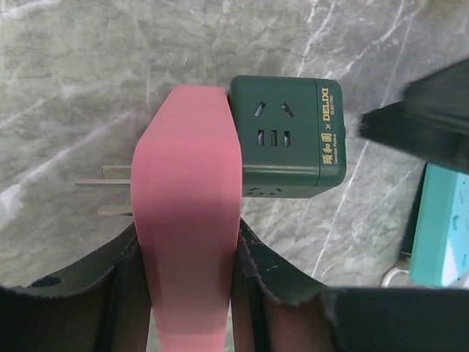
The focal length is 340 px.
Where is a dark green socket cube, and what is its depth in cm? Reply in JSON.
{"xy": [288, 117], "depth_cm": 16.6}
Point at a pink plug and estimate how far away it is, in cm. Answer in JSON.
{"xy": [186, 167], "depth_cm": 9.9}
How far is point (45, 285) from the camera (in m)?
0.072
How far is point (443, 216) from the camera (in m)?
0.343
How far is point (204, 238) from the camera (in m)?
0.108
